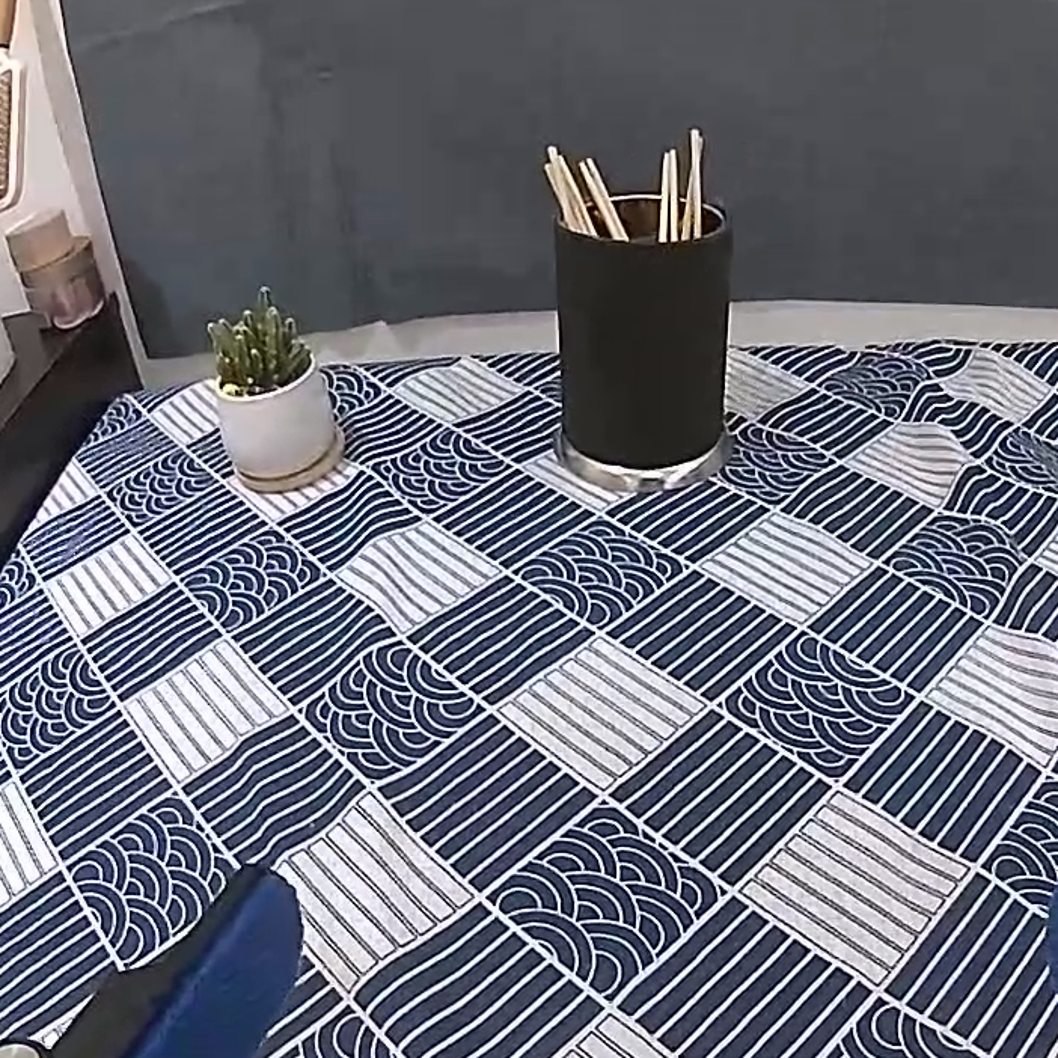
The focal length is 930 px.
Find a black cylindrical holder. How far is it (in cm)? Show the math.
Pixel: (642, 314)
Endpoints: (559, 342), (727, 342)
Size in the image = 727 - 559 = 168 px
True size ~ 10.0 cm
Depth = focal length * true size / size in the image = 930 * 10.0 / 168 = 55.4 cm
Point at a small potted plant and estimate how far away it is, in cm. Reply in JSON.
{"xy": [275, 395], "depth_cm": 53.3}
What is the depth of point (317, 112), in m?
0.612
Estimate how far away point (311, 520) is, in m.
0.554
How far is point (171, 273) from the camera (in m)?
0.687
